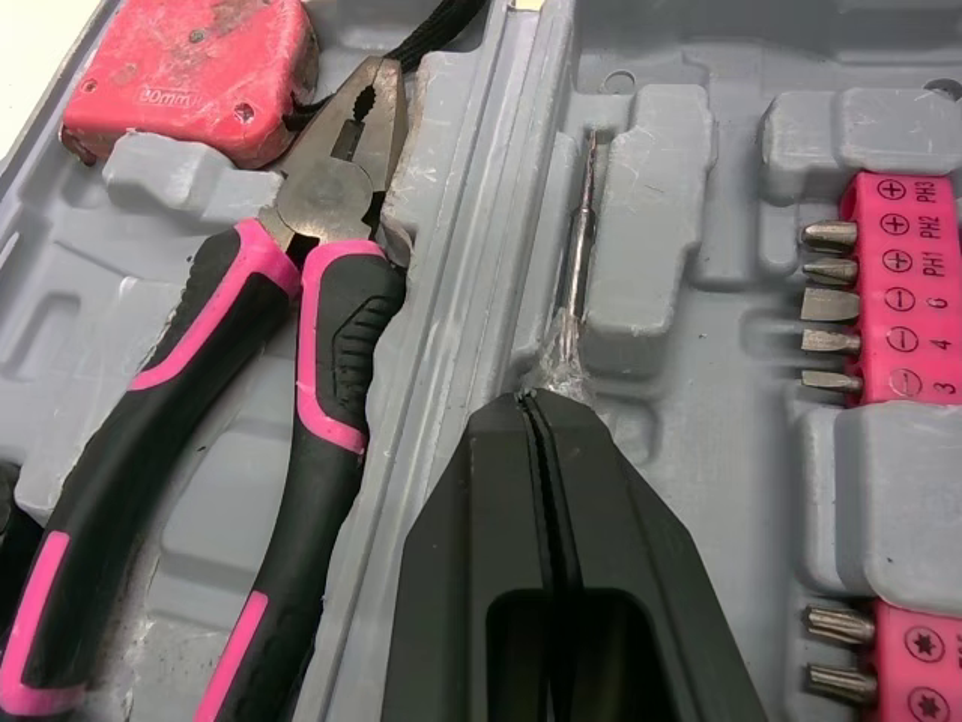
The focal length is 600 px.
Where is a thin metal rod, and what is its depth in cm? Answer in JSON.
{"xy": [577, 239], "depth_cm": 12.0}
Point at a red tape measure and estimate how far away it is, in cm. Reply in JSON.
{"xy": [194, 75], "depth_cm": 14.9}
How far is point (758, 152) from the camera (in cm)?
12.5
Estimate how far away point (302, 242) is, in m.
0.129
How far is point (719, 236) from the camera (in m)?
0.120
